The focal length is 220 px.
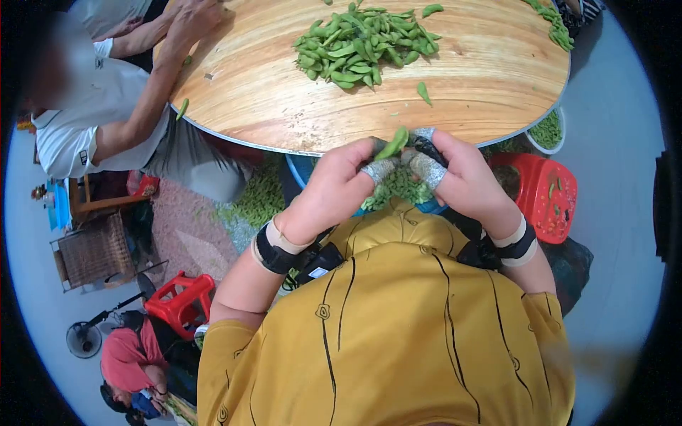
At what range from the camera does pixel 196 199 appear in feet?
3.960

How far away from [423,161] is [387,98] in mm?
124

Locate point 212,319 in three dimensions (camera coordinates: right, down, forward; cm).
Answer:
(-17.0, 15.2, 23.3)

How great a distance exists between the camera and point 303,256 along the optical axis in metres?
0.245

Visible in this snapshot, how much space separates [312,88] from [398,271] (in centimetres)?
26.3

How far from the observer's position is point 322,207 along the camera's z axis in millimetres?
206

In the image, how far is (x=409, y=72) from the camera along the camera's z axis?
10.14 inches

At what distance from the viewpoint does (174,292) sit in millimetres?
1241

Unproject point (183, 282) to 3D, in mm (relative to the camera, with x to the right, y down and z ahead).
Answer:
(-1178, 576, 1293)

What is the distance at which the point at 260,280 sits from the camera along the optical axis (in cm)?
24.1

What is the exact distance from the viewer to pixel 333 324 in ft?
0.538

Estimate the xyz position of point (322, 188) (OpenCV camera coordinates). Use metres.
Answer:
(-0.015, -0.018, 0.206)

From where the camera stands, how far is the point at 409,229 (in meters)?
0.296

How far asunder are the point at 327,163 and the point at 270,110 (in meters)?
0.159

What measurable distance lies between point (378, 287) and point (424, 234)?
0.133 meters

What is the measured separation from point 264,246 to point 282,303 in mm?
66

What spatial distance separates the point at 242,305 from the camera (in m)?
0.244
